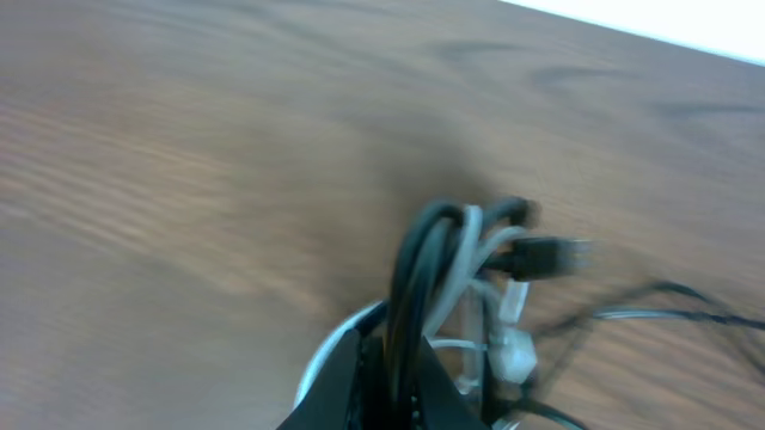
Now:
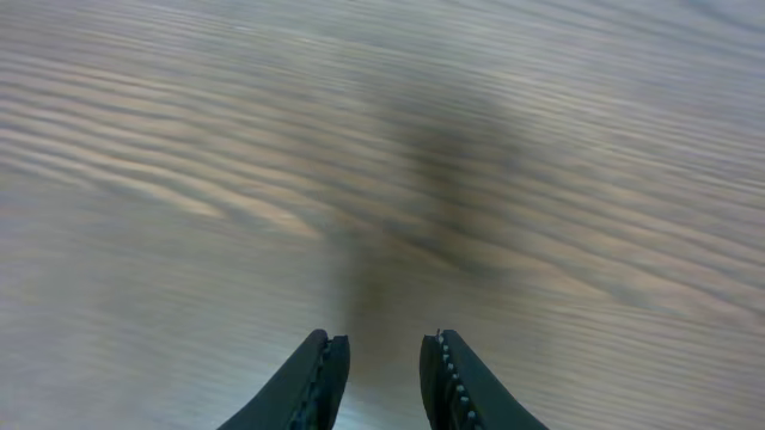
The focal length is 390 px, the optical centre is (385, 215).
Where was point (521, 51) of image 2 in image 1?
[533, 160]
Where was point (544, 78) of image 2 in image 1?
[552, 186]
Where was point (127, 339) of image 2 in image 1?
[146, 412]
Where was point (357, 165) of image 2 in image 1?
[381, 254]
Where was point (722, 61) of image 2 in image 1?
[708, 183]
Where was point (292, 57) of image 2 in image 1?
[327, 148]
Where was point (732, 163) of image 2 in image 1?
[721, 278]
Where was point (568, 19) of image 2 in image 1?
[574, 134]
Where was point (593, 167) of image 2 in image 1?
[596, 273]
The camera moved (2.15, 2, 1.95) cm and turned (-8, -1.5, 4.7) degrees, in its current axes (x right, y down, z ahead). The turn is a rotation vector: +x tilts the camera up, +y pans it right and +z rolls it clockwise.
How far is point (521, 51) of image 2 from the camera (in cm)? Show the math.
Match in image 1: (533, 160)
Lens distortion: small
With the camera's turn undone = (533, 160) rotated by (8, 1.5, -4.7) degrees = (542, 89)
Disparity in y = 89 - 51 = 38 px
Pixels from centre = 89 - 215 = -126 px
Depth = (focal length * move down - pixels from centre * move ahead) / disparity = (390 * 2 - (-126) * 1.95) / 38 = (780 - (-245.7)) / 38 = 1025.7 / 38 = 27.0 cm
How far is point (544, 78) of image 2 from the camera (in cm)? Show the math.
Match in image 1: (552, 186)
Lens distortion: small
With the camera's turn undone = (552, 186) rotated by (8, 1.5, -4.7) degrees = (563, 115)
Disparity in y = 115 - 78 = 37 px
Pixels from centre = 115 - 215 = -100 px
Depth = (focal length * move down - pixels from centre * move ahead) / disparity = (390 * 2 - (-100) * 1.95) / 37 = (780 - (-195)) / 37 = 975 / 37 = 26.4 cm
